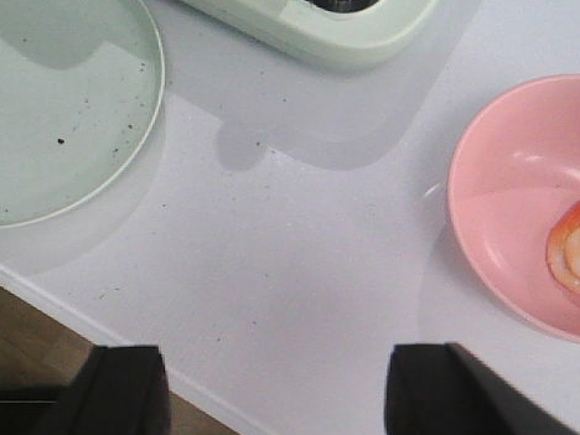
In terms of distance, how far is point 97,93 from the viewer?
36.5cm

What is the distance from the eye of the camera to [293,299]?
0.334 meters

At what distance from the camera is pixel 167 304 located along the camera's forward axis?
1.083ft

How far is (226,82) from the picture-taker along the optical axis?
37.5 centimetres

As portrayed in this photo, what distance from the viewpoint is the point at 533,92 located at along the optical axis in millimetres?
316

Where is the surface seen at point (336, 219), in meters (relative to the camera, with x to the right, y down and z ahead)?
(0.027, 0.001, 0.350)

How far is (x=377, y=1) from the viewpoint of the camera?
0.326 m

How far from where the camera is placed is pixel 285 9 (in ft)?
1.064

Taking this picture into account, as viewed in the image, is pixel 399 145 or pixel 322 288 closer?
pixel 322 288

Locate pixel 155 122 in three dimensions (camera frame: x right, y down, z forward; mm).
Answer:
(-81, -57, 364)

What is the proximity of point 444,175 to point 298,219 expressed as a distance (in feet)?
0.295

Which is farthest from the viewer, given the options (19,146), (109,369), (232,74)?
(232,74)

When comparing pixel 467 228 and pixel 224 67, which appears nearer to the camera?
pixel 467 228

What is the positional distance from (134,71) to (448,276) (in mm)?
221

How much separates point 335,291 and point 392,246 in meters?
0.042

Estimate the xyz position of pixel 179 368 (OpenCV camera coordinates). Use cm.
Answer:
(-5.9, 8.0, 32.0)

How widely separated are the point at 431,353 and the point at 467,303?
0.786 feet

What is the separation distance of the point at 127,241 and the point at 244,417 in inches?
4.57

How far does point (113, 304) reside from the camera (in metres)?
0.329

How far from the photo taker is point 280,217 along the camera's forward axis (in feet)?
1.146

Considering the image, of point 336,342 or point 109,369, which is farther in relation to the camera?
point 336,342

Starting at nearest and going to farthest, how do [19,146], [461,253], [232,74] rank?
[461,253] < [19,146] < [232,74]

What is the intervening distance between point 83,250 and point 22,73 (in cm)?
12.0
